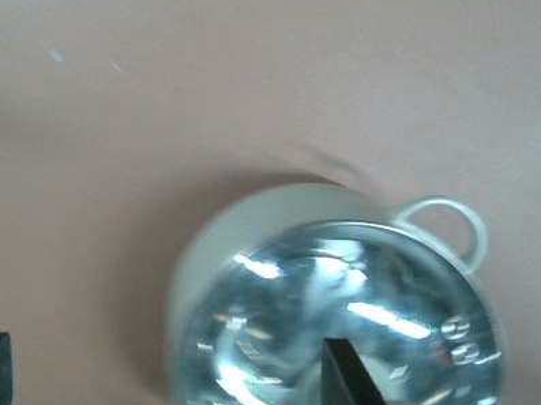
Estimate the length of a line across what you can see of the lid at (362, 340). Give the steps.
Real size ≈ 22.9 cm
Endpoints: (174, 384), (488, 312)
Apparent size = sqrt((488 - 174)^2 + (384 - 312)^2) = 322 px
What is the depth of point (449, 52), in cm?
47.7
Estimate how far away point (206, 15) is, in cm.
46.9
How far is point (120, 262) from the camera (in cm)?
50.4
